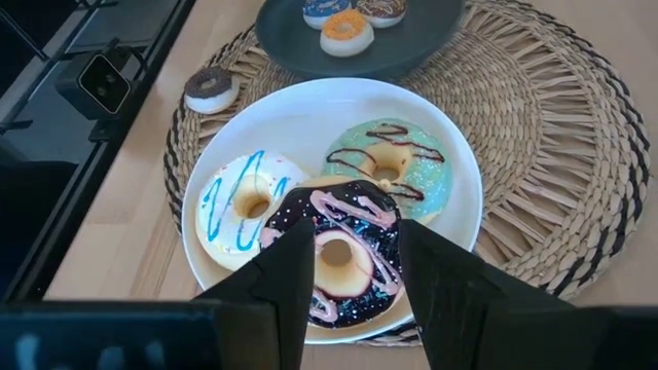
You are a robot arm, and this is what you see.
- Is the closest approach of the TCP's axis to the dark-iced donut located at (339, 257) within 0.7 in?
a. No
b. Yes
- a
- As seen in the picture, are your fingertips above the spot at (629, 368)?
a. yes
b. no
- a
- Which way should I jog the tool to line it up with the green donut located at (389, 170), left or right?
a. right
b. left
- a
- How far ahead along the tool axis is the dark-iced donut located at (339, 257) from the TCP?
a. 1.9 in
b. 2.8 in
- a
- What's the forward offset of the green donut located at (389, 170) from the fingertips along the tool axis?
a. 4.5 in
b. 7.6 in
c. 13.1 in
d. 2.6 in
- a
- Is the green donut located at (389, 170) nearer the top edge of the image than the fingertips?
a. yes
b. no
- a
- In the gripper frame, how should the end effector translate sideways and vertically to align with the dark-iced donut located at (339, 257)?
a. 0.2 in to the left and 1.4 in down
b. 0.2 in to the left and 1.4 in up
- a
